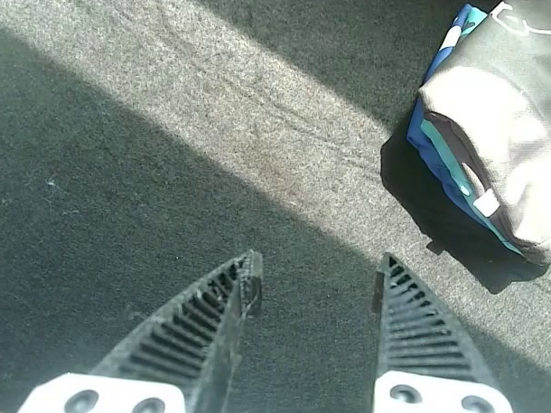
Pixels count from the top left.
Q1. The spot at pixel (180, 271) is how far from the camera? Answer in centimetres.
A1. 28.7

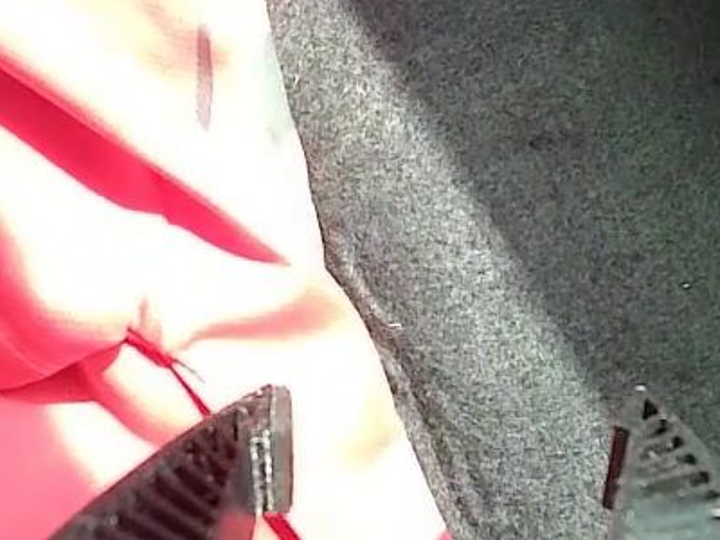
Q2. The spot at pixel (679, 407) is how far from the camera? Answer in centimetres.
A2. 20.7

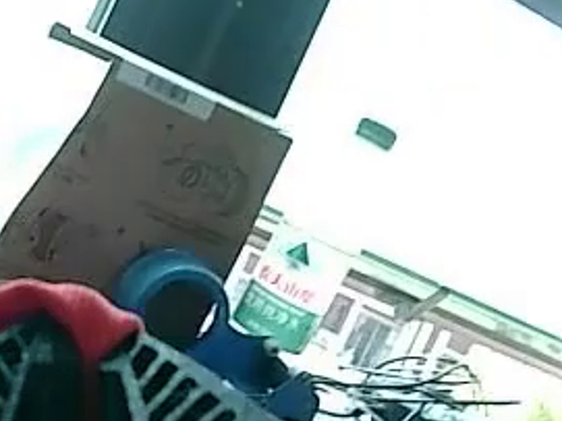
Q3. The spot at pixel (102, 185) is how far from the camera? Answer in centimetres.
A3. 65.5

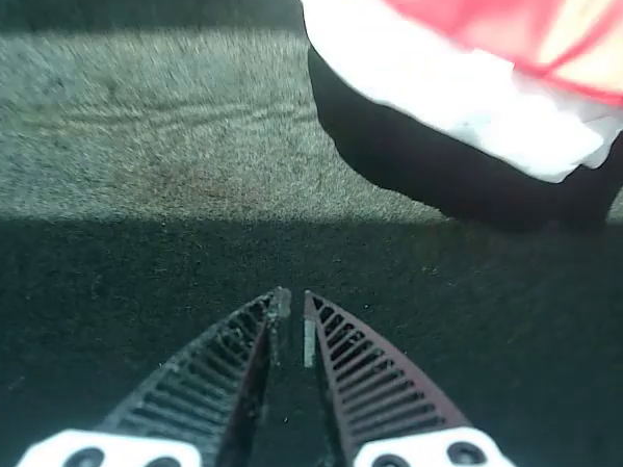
Q4. The spot at pixel (347, 325) is how far from the camera? Answer in centimetres.
A4. 11.8

